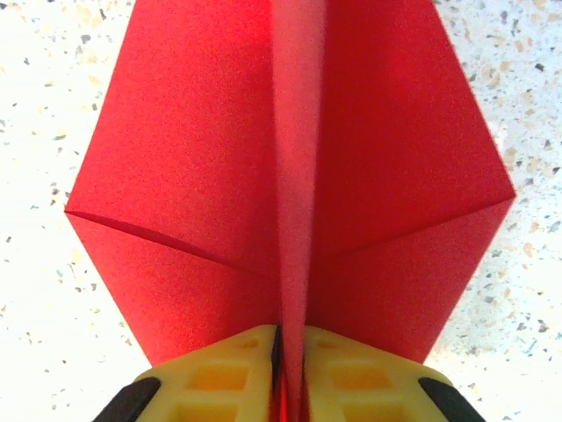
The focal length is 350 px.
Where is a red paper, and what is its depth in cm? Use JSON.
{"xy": [268, 184], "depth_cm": 8.9}
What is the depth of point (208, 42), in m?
0.08
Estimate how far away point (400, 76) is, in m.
0.08
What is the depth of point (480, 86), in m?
0.09
